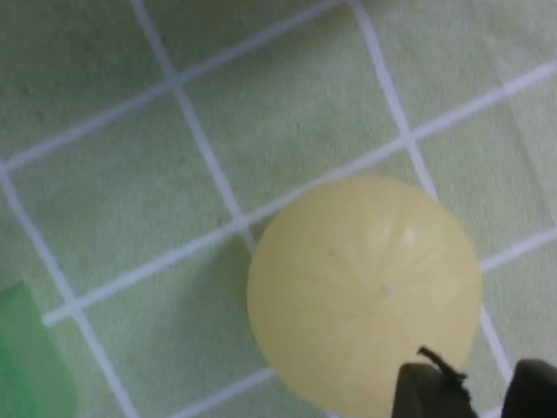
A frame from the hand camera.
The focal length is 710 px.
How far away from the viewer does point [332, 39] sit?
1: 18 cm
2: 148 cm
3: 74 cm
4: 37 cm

1

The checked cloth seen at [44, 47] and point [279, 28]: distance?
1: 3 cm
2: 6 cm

2

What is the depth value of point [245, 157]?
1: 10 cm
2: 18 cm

2

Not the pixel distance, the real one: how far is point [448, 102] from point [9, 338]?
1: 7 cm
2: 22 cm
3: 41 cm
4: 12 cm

4

